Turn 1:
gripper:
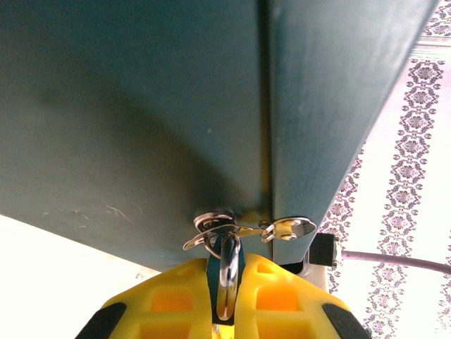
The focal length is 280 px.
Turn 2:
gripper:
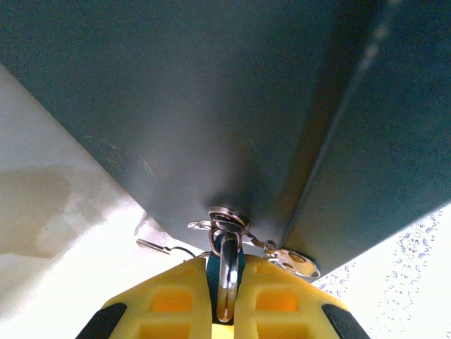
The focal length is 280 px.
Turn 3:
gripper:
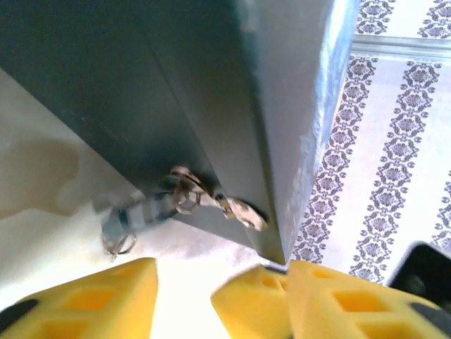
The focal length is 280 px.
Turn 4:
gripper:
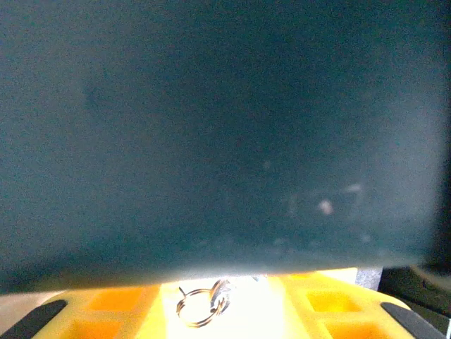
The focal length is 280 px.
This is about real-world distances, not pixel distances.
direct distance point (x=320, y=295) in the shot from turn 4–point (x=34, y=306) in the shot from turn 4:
84 millimetres
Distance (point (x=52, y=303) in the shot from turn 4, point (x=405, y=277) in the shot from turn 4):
154 millimetres
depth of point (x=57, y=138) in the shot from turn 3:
92 millimetres
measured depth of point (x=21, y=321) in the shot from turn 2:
83 millimetres
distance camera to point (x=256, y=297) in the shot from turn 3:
135 millimetres
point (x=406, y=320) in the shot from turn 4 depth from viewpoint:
57 millimetres
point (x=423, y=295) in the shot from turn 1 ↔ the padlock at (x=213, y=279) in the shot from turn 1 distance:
733 millimetres
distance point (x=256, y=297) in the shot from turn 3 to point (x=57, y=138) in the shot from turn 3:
111 millimetres
